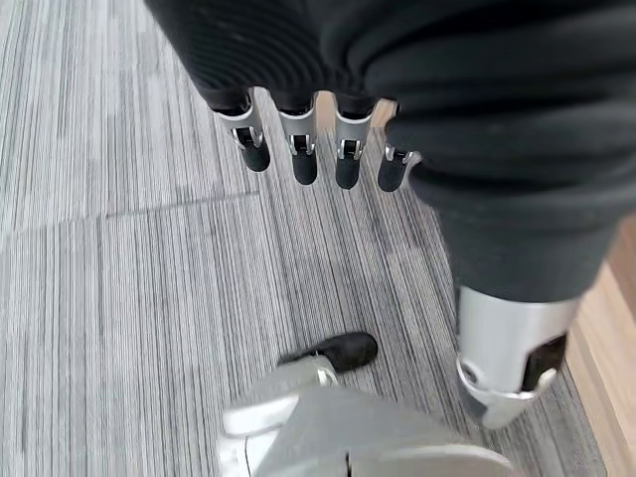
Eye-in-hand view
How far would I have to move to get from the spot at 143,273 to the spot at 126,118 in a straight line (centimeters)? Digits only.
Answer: 37.4
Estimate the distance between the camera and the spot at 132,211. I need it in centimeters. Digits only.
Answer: 63.0
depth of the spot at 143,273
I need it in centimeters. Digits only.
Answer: 59.1
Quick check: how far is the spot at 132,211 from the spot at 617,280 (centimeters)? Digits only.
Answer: 93.1
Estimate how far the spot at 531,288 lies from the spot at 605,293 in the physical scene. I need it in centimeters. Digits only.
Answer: 67.4
